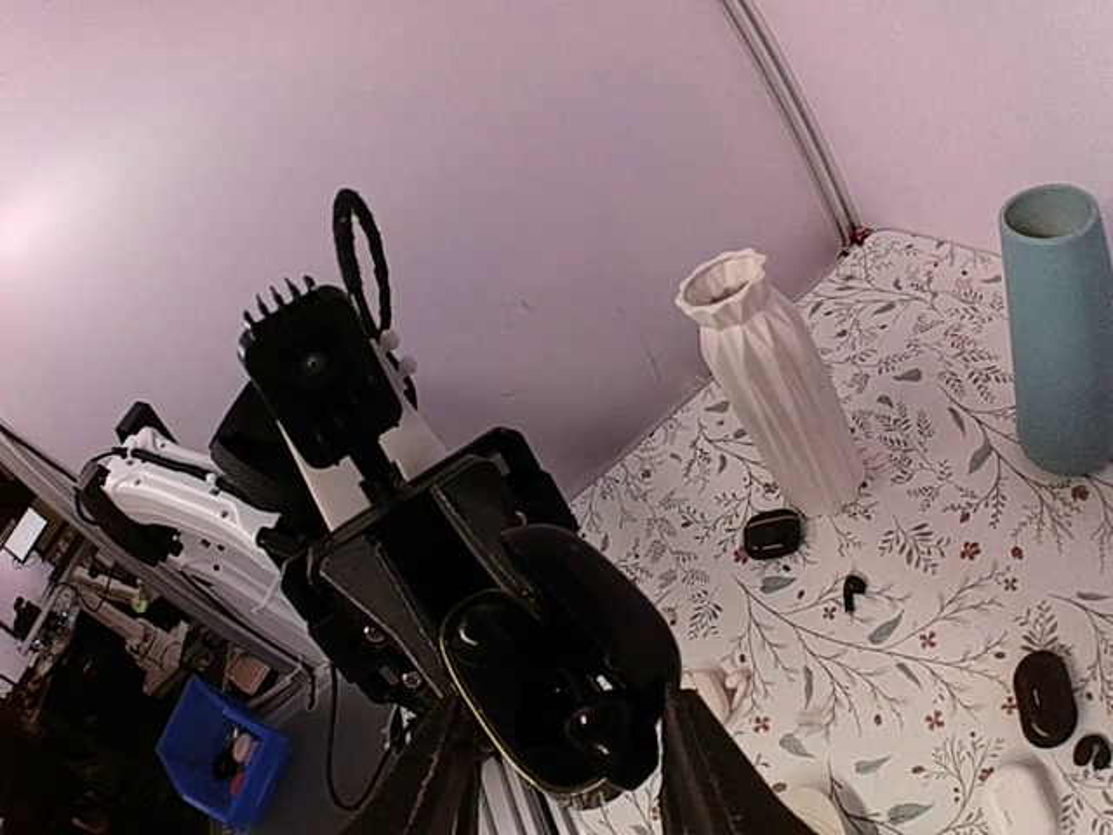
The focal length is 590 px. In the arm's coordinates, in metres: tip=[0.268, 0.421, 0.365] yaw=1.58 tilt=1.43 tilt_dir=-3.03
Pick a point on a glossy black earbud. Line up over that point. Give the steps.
Glossy black earbud: at (604, 722)
Going straight down, the gripper lands at: (569, 719)
Offset right in the picture ≈ 0.007 m
Offset up in the picture ≈ -0.002 m
Picture right, in the arm's axes = (cos(yaw), sin(yaw)) = (cos(1.58), sin(1.58)) = (-0.009, 1.000)
Picture up, in the arm's axes = (-sin(yaw), cos(yaw)) = (-1.000, -0.009)
Move = offset right × picture right + offset up × picture up = 0.007 × (-0.009, 1.000) + (-0.002) × (-1.000, -0.009) = (0.002, 0.007) m
Target = tip + move = (0.268, 0.421) + (0.002, 0.007) = (0.270, 0.428) m
Length of the move = √(0.002² + 0.007²) = 0.007 m
Lined up already (within 0.02 m)? 0.007 < 0.02, so yes
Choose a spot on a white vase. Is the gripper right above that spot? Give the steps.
White vase: at (776, 376)
Going straight down, the gripper lands at: (569, 719)
Offset right in the picture ≈ 0.063 m
Offset up in the picture ≈ 0.289 m
Picture right, in the arm's axes = (cos(yaw), sin(yaw)) = (cos(1.58), sin(1.58)) = (-0.009, 1.000)
Picture up, in the arm's axes = (-sin(yaw), cos(yaw)) = (-1.000, -0.009)
Move = offset right × picture right + offset up × picture up = 0.063 × (-0.009, 1.000) + 0.289 × (-1.000, -0.009) = (-0.290, 0.060) m
Target = tip + move = (0.268, 0.421) + (-0.290, 0.060) = (-0.022, 0.481) m
Length of the move = √((-0.290)² + 0.060²) = 0.296 m
Lined up (within 0.02 m)? 0.296 ≥ 0.02, so no
